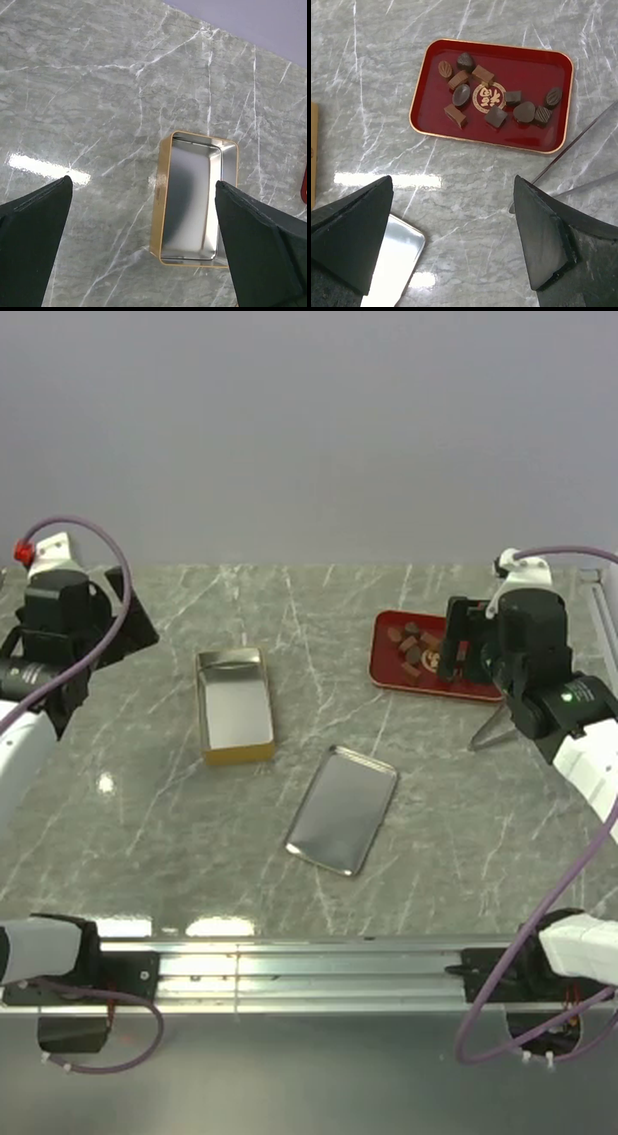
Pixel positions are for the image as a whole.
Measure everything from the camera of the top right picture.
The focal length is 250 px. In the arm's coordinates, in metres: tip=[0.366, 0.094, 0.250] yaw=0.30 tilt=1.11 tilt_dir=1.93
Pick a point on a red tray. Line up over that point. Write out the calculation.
Red tray: at (539, 76)
Spot straight below the gripper: (478, 199)
Offset right in the image ≈ 0.101 m
Offset up in the image ≈ 0.195 m
Image right, in the arm's axes = (cos(yaw), sin(yaw)) = (cos(0.30), sin(0.30)) = (0.955, 0.296)
Image up, in the arm's axes = (-sin(yaw), cos(yaw)) = (-0.296, 0.955)
Move = offset right × image right + offset up × image up = 0.101 × (0.955, 0.296) + 0.195 × (-0.296, 0.955) = (0.039, 0.216) m
New position = tip + move = (0.366, 0.094) + (0.039, 0.216) = (0.405, 0.310) m
Length of the move = √(0.039² + 0.216²) = 0.219 m
Lined up already (within 0.02 m)? 0.219 ≥ 0.02, so no
